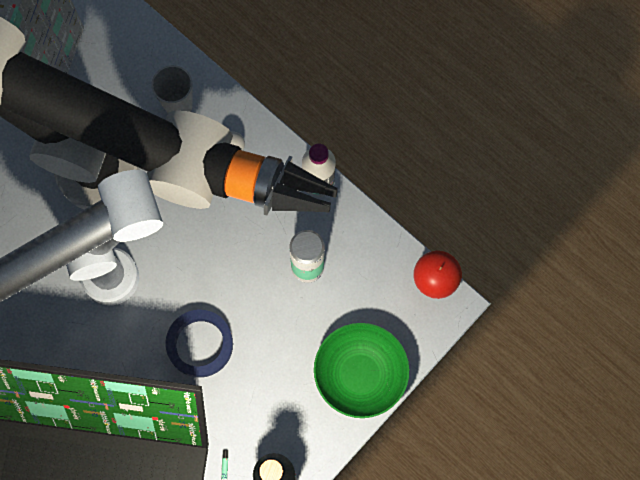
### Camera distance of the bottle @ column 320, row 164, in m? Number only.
1.62

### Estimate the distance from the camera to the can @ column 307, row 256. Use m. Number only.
1.57

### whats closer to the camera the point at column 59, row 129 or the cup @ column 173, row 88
point at column 59, row 129

